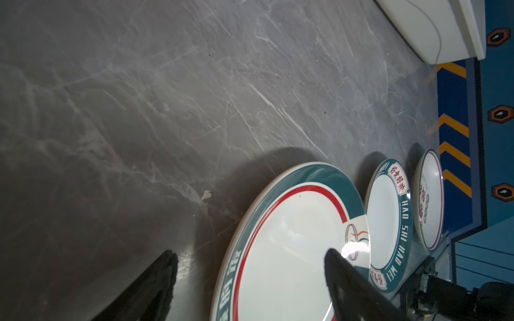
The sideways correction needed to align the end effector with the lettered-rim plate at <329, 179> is 8 cm to the right.
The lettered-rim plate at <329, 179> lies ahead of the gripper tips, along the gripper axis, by 9 cm.
